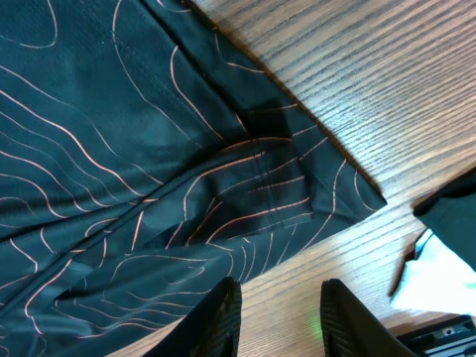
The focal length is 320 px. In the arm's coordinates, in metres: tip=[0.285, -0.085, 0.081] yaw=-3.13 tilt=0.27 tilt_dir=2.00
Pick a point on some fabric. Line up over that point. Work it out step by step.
Fabric: at (158, 177)
Going straight down, the gripper lands at: (262, 150)
Offset right in the picture ≈ -0.054 m
Offset up in the picture ≈ -0.015 m
Picture right, in the arm's axes = (cos(yaw), sin(yaw)) = (cos(-3.13), sin(-3.13)) = (-1.000, -0.012)
Picture up, in the arm's axes = (-sin(yaw), cos(yaw)) = (0.012, -1.000)
Move = offset right · picture right + offset up · picture up = -0.054 · (-1.000, -0.012) + (-0.015) · (0.012, -1.000) = (0.054, 0.016) m
Goal = tip + move = (0.285, -0.085) + (0.054, 0.016) = (0.339, -0.069) m
Distance to move = √(0.054² + 0.016²) = 0.056 m
Lined up before the move (within 0.02 m)? 0.056 ≥ 0.02, so no
